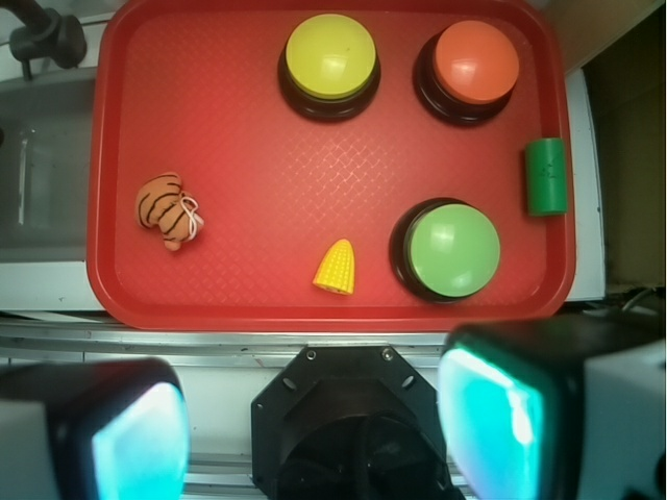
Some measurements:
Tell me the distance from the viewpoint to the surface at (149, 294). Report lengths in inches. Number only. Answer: 11.2
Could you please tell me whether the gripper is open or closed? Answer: It is open.
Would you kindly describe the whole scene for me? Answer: A red tray holds three round, dome-topped buttons on dark bases, one yellow, one orange and one green, along with a small toy corn cob, a green cylinder and a small orange-brown item with black stripes. The gripper's two fingers, with a bluish-green glow, are at the bottom of the view, and there is a grey basin-like area to the left of the tray.
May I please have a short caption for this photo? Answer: A robot gripper faces a red tray of colourful buttons and small objects.
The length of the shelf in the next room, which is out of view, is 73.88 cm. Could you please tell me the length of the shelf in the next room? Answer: 73.88 cm.
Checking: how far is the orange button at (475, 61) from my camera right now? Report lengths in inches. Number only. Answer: 10.4
